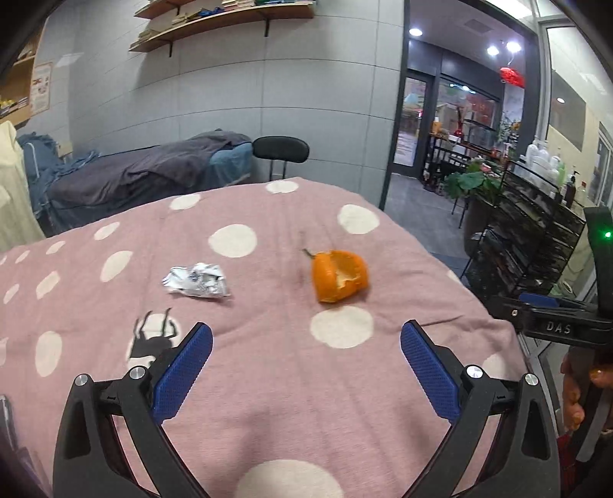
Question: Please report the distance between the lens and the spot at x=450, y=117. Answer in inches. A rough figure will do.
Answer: 125

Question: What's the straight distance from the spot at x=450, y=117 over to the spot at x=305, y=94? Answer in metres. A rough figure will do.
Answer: 3.79

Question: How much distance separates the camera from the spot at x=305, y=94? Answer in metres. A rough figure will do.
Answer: 1.06

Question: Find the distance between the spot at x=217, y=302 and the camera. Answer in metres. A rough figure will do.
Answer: 0.24

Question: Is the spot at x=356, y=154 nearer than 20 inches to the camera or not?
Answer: no

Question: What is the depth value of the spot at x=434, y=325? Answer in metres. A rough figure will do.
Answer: 0.20

